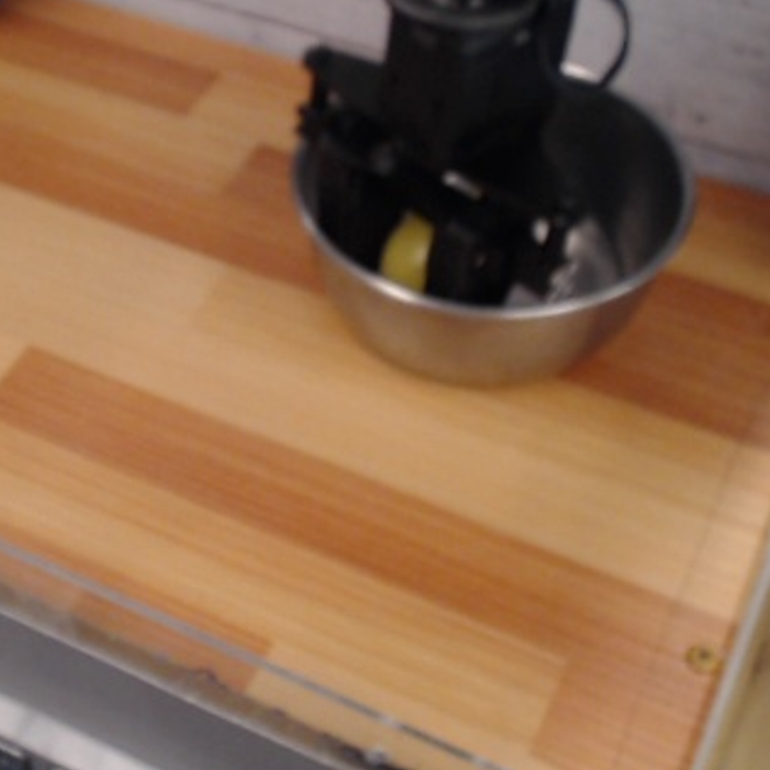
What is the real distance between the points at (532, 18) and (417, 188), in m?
0.060
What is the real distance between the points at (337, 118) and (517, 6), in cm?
8.4
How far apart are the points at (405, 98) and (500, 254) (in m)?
0.051
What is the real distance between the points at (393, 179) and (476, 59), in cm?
5.7
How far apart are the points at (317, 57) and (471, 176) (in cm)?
6.9
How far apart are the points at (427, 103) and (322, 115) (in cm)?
5.7
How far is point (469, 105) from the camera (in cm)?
39.5
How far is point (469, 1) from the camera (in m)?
0.375
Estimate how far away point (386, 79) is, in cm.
40.8
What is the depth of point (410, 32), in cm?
39.2
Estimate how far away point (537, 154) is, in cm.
40.7
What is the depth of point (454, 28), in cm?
37.3
